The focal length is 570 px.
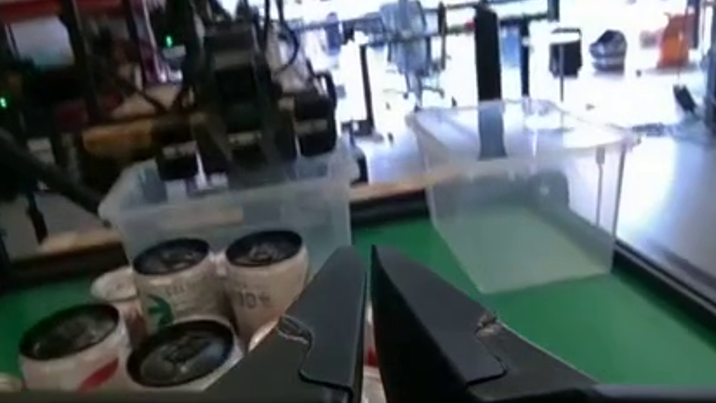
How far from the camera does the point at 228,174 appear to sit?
571 mm

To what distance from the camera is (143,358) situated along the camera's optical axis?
280mm

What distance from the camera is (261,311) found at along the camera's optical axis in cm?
37.3

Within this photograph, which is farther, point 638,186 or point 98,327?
point 638,186

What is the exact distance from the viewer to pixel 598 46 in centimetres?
381.1

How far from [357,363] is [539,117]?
0.687 meters

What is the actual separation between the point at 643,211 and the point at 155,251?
266.5 centimetres

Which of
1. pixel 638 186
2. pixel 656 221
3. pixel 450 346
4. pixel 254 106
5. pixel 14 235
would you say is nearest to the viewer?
pixel 450 346

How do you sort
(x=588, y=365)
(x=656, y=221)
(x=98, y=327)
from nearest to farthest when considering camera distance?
(x=98, y=327) < (x=588, y=365) < (x=656, y=221)

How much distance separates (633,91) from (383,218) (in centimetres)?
369.1

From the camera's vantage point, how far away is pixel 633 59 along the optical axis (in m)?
3.860

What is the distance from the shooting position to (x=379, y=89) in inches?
144.12

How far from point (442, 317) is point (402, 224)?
710 millimetres

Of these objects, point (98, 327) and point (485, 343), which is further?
point (98, 327)

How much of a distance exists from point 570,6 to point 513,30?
39.6 cm

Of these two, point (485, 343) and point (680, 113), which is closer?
point (485, 343)

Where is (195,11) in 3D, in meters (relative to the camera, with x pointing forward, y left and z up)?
(0.572, 0.169, 0.198)

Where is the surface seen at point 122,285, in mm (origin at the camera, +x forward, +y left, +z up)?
(431, 183, -65)

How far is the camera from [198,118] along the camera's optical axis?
556mm

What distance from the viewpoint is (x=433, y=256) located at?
68.6cm

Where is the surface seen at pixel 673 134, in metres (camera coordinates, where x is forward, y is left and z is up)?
(3.534, -1.919, 0.411)

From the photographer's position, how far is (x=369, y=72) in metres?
3.602

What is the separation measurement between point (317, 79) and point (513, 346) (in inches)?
22.16
